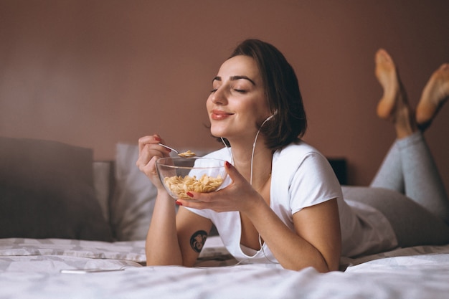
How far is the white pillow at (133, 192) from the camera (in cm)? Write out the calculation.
Edges: (136, 145), (128, 240)
Actual span ≈ 36.0 cm
Apparent span = √((136 − 128)² + (240 − 145)²) = 95 px
Focal length ≈ 500 px
Distance from the camera = focal length × actual span / apparent span = 500 × 36.0 / 95 = 189.5 cm
